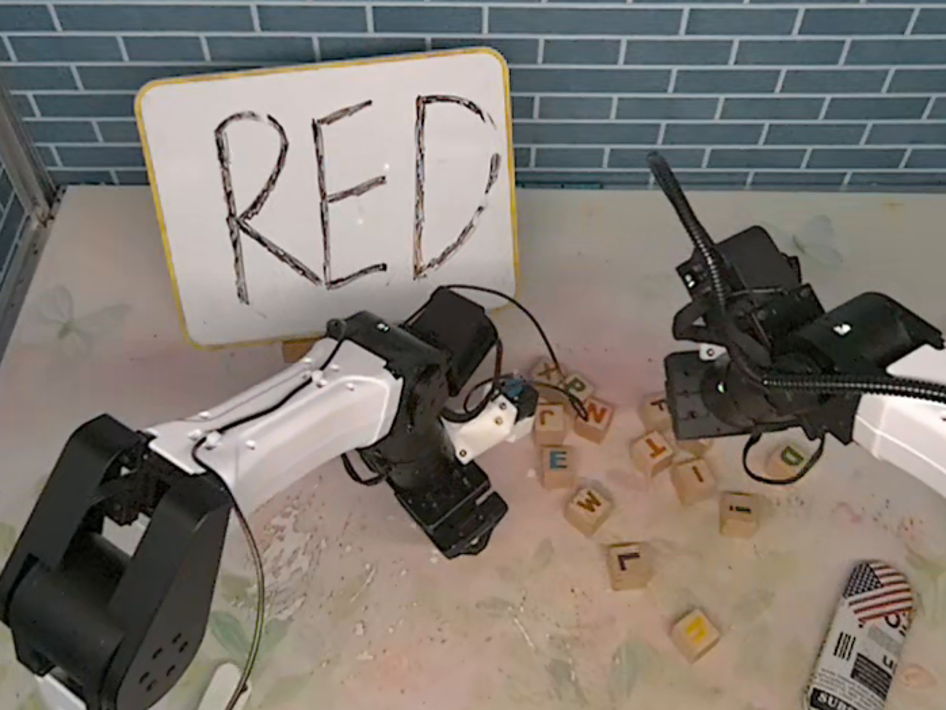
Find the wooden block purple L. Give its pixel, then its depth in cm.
(629, 565), 89.7 cm
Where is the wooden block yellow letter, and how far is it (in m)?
(693, 634), 0.858 m
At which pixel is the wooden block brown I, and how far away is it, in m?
(693, 478), 0.960 m
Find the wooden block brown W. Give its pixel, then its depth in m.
(588, 506), 0.937 m
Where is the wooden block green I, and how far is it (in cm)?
(740, 510), 93.7 cm
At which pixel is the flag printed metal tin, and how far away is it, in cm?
(877, 604), 87.6 cm
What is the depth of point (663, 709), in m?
0.855
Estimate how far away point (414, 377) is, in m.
0.669
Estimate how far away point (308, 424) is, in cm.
59.4
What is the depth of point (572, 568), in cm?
93.2
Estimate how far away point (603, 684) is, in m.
0.860
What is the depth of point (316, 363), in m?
0.628
